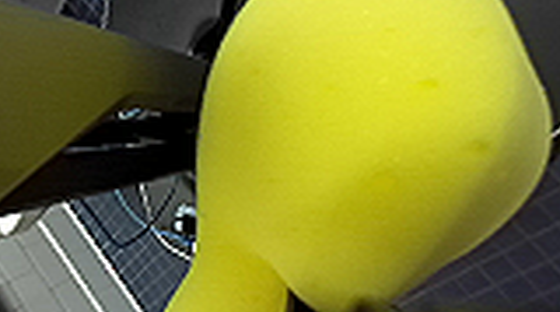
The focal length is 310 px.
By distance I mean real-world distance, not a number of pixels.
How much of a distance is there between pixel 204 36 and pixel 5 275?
3.161ft

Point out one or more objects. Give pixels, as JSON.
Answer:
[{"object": "sponge", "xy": [369, 152]}]

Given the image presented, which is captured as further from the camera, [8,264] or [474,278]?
[8,264]

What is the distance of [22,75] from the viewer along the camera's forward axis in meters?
0.092

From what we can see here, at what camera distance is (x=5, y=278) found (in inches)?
33.26

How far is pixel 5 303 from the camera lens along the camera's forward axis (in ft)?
2.656

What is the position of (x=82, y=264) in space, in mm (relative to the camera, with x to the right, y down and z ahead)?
(-665, 365, 992)

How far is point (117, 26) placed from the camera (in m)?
0.504

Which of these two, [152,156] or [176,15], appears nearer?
[152,156]

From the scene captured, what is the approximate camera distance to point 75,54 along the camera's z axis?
106 mm

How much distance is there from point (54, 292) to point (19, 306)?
0.088 metres

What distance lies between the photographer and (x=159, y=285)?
98.0cm

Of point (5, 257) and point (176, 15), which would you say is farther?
point (5, 257)

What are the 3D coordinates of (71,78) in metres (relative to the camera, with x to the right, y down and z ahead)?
(-0.074, -0.027, 0.106)

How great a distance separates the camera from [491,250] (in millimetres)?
550

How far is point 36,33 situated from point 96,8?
1.037 m

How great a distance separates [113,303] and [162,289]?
17.4cm

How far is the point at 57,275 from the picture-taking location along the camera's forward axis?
0.931m
